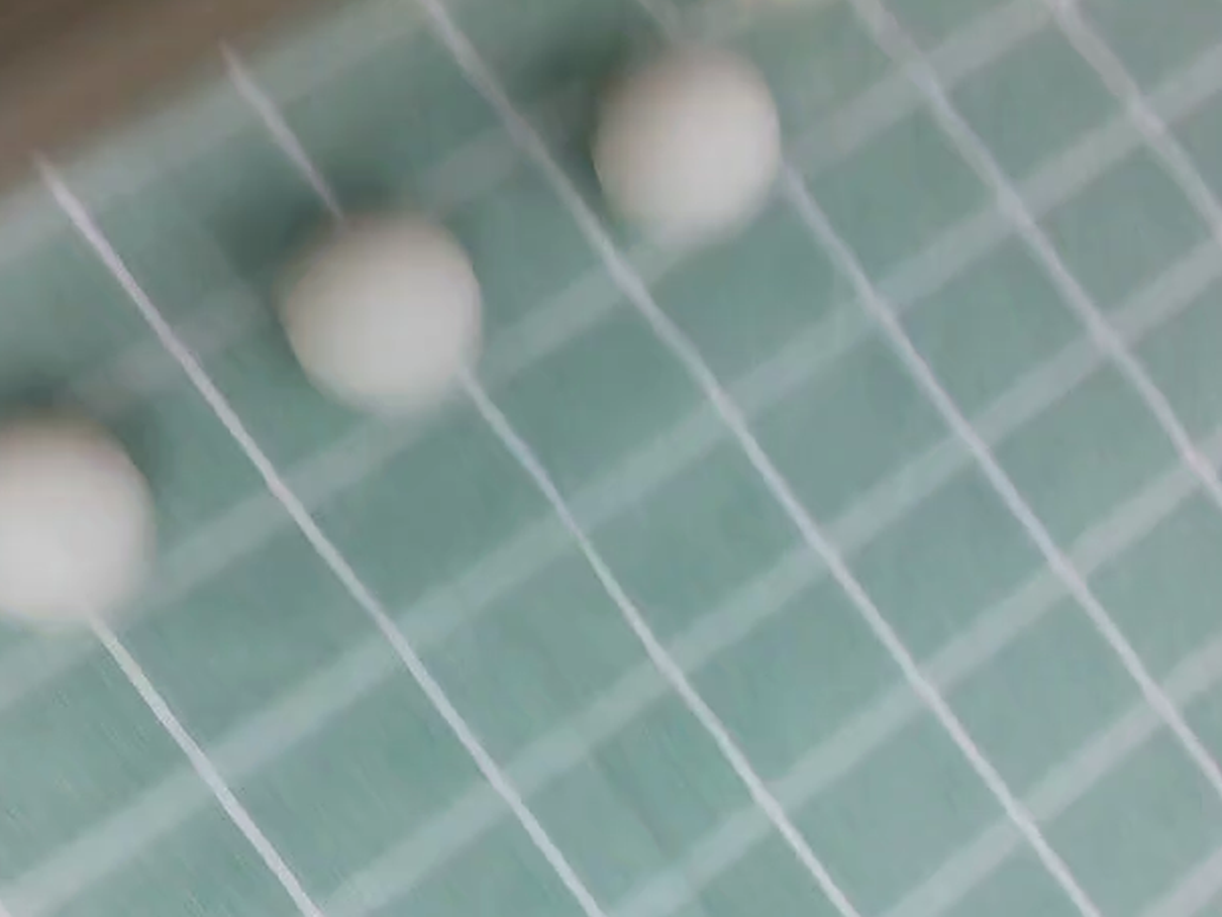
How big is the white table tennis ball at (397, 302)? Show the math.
Physical span ≈ 4.2 cm
Opposite edges: (317, 383), (457, 243)
Apparent span = √((457 - 317)² + (383 - 243)²) = 198 px
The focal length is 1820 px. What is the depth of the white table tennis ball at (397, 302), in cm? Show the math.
Distance = focal length × physical span / apparent span = 1820 × 4.2 / 198 = 38.6 cm
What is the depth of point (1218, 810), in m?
0.440
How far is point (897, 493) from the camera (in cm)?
43.3
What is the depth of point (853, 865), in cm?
40.8
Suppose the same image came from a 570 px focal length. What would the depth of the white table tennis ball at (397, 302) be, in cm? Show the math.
Distance = focal length × physical span / apparent span = 570 × 4.2 / 198 = 12.1 cm
